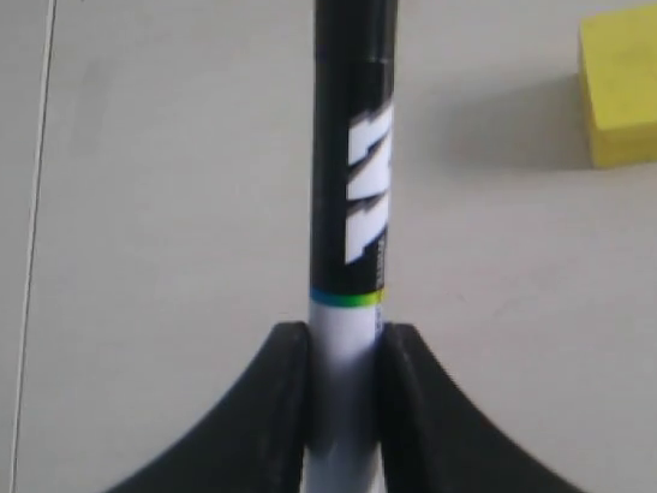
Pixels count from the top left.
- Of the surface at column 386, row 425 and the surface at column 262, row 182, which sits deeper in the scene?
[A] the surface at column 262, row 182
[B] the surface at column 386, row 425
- A
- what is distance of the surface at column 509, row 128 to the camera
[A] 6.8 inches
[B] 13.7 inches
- B
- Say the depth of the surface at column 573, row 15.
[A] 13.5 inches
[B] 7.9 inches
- A
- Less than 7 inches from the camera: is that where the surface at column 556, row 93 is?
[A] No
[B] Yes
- A
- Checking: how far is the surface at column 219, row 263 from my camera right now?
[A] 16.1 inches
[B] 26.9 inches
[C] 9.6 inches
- A
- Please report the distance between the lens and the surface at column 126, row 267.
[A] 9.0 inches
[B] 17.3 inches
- B
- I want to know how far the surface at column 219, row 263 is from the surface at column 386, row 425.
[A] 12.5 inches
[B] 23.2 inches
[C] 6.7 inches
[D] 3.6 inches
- A
